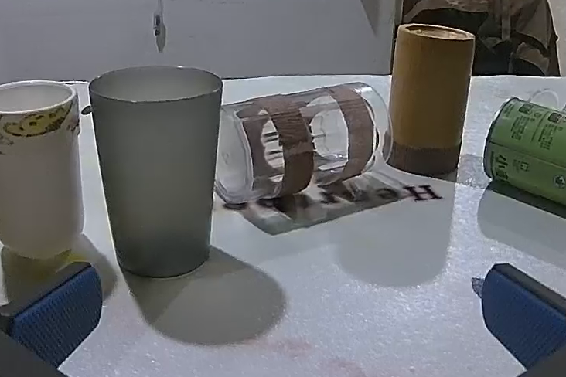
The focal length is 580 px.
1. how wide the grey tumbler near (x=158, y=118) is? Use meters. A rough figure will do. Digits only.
0.06
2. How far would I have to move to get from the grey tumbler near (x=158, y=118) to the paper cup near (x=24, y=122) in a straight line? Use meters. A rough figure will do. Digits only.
0.08
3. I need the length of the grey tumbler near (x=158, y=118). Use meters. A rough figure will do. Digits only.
0.13
